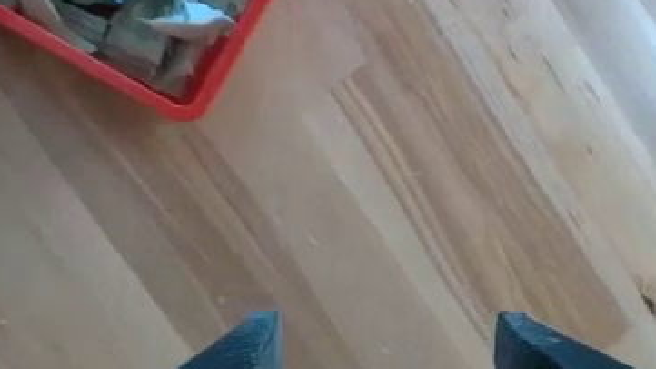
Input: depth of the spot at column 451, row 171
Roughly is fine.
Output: 26 cm
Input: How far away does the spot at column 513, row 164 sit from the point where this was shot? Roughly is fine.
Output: 27 cm
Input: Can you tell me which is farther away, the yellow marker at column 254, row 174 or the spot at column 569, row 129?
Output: yellow marker not found
